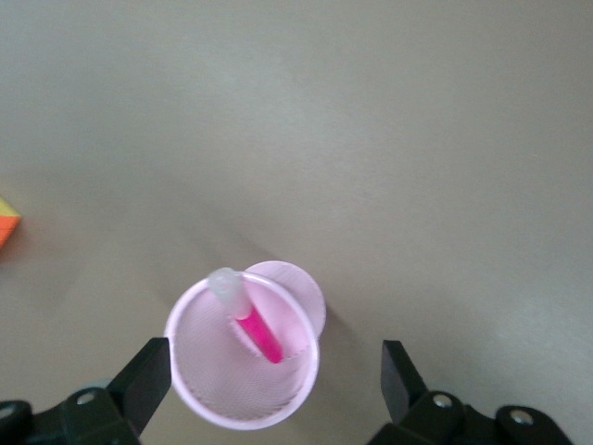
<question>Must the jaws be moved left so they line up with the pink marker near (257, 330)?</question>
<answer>yep</answer>
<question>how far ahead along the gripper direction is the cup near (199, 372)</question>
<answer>Looks like 0.06 meters.</answer>
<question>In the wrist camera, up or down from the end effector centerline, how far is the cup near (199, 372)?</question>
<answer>Roughly 0.04 meters down.</answer>
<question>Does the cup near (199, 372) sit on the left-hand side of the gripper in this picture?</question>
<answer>yep</answer>
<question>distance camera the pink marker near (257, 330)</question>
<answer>Its depth is about 0.23 meters.</answer>
